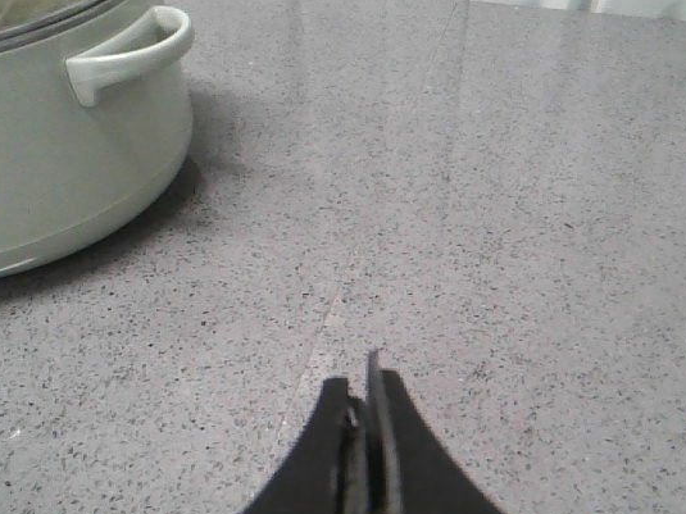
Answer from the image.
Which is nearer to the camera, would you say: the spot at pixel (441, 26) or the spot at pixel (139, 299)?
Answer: spot at pixel (139, 299)
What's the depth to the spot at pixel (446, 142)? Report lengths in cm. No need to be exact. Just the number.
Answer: 46
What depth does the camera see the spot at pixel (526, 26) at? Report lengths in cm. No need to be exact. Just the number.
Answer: 62
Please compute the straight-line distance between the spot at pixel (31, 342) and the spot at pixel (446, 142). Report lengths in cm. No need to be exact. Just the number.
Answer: 30
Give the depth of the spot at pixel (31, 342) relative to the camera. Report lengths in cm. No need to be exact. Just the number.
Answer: 33
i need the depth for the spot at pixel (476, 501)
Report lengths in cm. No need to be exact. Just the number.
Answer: 7
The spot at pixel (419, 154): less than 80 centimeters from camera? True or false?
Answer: true
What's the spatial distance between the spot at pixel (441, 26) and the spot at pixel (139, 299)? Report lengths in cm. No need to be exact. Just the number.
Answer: 43
